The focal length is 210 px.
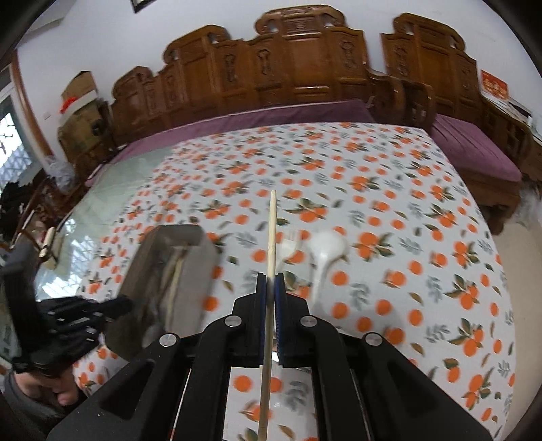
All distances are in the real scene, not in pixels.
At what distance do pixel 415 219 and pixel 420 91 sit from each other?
24.04 inches

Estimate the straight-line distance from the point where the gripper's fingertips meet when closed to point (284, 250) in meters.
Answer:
0.164

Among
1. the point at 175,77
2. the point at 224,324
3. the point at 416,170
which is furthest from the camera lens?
the point at 175,77

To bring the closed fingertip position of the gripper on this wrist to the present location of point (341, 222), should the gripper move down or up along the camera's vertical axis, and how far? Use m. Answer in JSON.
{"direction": "up", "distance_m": 0.046}

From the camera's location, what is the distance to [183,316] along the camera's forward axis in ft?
0.693

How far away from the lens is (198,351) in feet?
0.198

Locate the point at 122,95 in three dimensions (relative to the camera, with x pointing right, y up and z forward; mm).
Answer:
(-1311, 1187, 1212)

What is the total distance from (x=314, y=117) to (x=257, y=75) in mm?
500

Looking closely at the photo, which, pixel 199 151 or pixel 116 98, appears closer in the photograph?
pixel 199 151

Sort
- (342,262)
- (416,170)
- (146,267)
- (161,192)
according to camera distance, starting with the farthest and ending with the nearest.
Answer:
(161,192)
(416,170)
(146,267)
(342,262)

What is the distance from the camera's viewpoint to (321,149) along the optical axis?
17.89 inches

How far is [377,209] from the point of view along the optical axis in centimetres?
30.7

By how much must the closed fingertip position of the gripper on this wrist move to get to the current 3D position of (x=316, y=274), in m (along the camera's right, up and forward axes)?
(0.058, -0.020, 0.124)

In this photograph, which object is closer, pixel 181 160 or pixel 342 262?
pixel 342 262

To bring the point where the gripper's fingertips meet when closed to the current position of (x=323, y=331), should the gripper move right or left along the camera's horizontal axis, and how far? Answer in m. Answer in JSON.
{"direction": "right", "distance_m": 0.020}

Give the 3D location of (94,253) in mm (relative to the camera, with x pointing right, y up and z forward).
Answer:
(-446, -63, 390)

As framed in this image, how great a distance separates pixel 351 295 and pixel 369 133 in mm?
449

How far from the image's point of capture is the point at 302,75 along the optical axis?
0.945m

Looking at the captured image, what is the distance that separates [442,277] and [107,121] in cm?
235.9

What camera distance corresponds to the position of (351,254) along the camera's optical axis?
0.877 feet

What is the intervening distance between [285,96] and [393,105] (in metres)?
0.718

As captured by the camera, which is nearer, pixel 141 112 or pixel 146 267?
pixel 146 267

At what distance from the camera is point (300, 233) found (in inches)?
12.15

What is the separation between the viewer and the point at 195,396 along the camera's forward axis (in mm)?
42

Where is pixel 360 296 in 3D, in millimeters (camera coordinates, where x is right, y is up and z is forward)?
(111, -82, 227)

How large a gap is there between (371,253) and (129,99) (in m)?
2.030

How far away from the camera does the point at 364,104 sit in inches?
34.42
